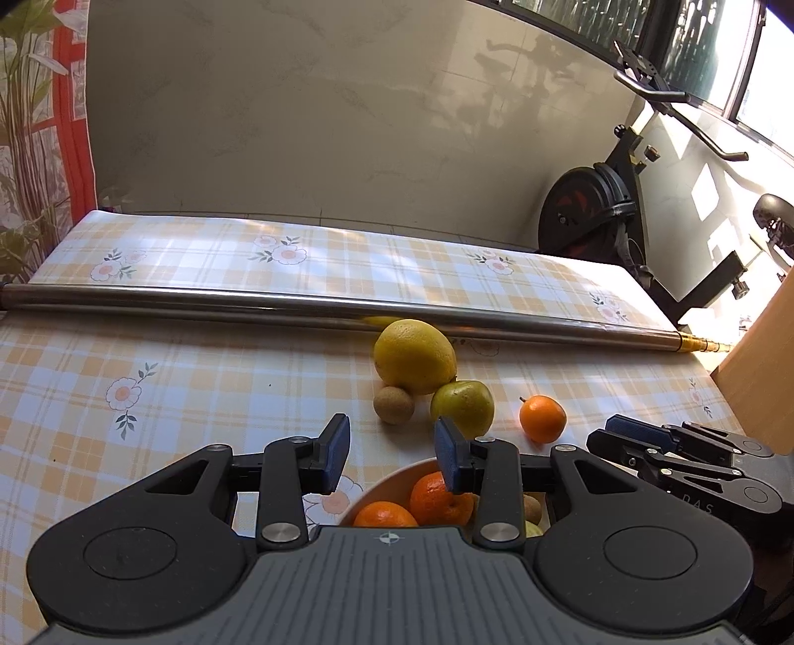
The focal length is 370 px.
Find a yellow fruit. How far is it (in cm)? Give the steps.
Pixel: (415, 356)
Opposite edges: (376, 342), (456, 372)
Size in the image = √((456 − 376)² + (372 − 342)²) = 85 px
Actual size ≈ 6.3 cm
Depth = focal length × actual size / size in the image = 370 × 6.3 / 85 = 27.4 cm
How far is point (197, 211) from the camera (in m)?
1.31
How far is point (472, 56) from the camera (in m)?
1.03
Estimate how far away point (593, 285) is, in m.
0.51
